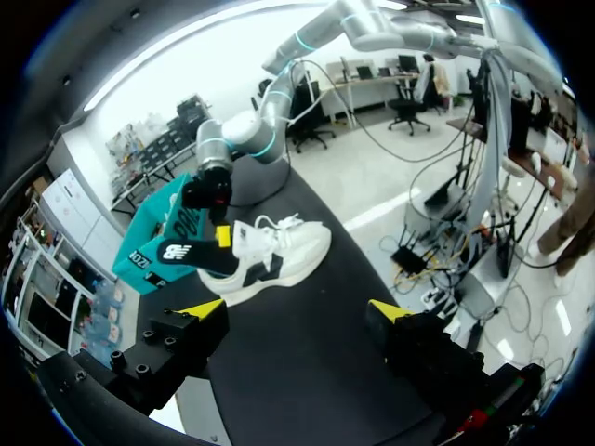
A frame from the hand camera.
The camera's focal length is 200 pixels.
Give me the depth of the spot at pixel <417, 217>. ~92.5 centimeters
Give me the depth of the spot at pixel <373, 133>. ~251.2 centimeters
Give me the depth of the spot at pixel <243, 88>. ~242.3 centimeters
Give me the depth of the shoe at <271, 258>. ~36.8 centimeters
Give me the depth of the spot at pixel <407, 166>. ~178.0 centimeters
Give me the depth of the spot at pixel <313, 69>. ~245.2 centimeters
